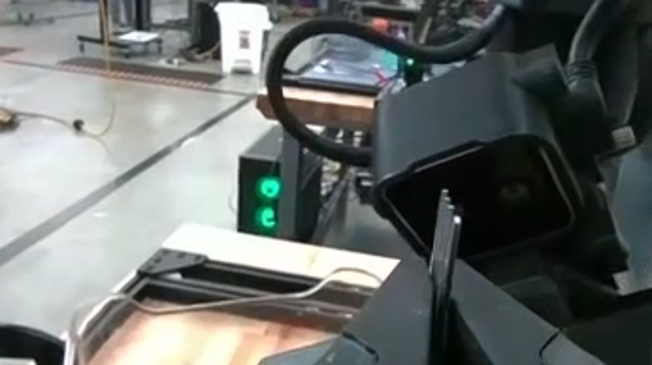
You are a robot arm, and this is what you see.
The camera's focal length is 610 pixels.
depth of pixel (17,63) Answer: approx. 5.22 m
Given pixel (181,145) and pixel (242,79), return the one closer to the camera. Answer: pixel (181,145)
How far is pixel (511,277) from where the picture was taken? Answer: approx. 0.17 m
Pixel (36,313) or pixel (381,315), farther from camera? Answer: pixel (36,313)
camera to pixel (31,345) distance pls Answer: approx. 0.55 m
